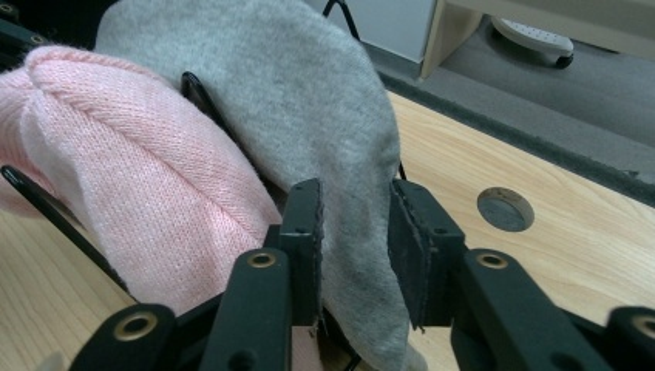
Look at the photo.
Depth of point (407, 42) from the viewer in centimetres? 136.8
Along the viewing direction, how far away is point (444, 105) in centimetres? 132.1
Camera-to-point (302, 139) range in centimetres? 12.1
